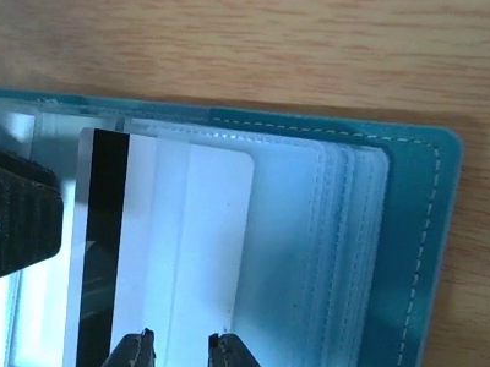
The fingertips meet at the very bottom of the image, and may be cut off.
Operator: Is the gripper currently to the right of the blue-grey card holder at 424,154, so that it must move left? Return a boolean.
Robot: False
